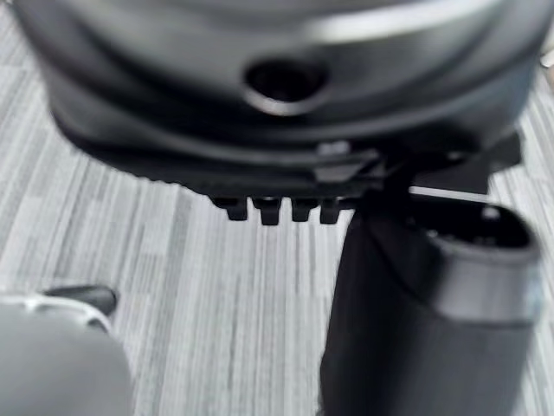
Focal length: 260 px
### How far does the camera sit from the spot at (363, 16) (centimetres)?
7.0

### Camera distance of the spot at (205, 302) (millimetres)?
531

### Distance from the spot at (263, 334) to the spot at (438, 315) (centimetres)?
49.2

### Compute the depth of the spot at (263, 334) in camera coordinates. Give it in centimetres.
54.3

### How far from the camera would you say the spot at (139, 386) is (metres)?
0.477

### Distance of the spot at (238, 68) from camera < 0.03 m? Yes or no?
No.

